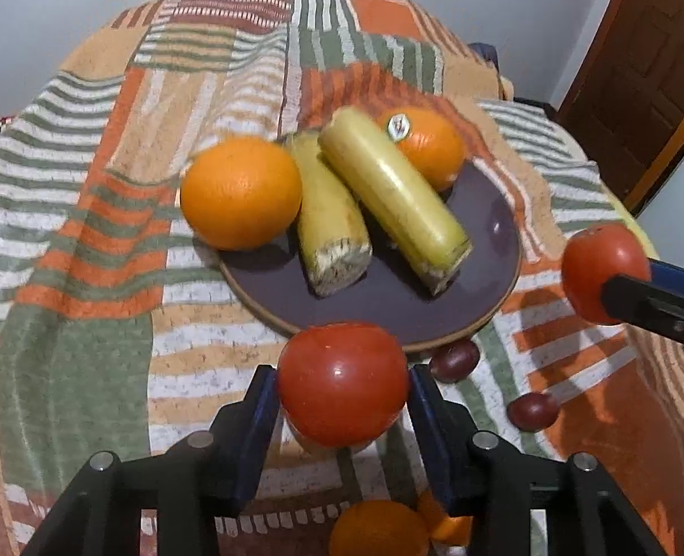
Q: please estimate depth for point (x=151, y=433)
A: 5.1 in
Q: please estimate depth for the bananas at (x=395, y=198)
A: 6.8 in
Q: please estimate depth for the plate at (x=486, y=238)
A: 8.3 in
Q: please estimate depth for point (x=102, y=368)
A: 5.6 in
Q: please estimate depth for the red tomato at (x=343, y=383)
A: 3.9 in
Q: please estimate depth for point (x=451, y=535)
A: 3.9 in
